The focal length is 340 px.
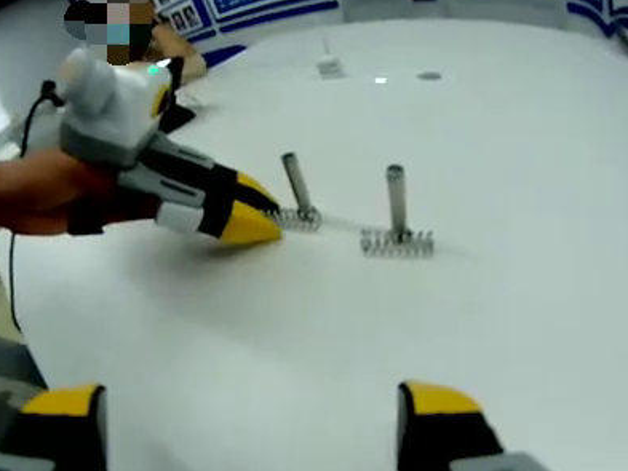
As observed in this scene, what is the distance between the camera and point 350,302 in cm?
20.9

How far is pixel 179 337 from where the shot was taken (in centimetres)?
21.4

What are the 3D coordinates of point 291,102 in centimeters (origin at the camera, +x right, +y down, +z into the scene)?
(-3.0, -20.5, 49.2)

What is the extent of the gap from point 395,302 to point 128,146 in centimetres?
19.4

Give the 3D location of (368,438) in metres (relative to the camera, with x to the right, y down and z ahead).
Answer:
(0.031, 0.100, 0.145)

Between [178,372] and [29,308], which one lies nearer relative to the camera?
[178,372]

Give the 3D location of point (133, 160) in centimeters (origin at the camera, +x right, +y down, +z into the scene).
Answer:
(-11.9, -5.1, 19.7)

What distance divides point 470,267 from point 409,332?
6.3cm

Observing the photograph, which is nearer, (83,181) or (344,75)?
(83,181)

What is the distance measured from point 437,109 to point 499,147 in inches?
4.36

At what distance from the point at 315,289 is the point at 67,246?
337 mm

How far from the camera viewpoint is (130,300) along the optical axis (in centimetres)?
25.1

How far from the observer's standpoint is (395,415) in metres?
0.151

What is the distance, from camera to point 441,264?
21.5cm

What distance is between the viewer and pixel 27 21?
2369mm

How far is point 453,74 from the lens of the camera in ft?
1.492

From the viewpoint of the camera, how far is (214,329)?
214 millimetres

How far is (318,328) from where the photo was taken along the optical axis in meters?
0.201

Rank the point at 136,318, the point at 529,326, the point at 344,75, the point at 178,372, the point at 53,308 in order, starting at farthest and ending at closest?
the point at 344,75
the point at 53,308
the point at 136,318
the point at 178,372
the point at 529,326

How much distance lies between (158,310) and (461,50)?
66.7cm

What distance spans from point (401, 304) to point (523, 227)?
11.5cm

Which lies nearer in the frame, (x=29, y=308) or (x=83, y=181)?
(x=83, y=181)

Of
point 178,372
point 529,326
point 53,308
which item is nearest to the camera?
point 529,326
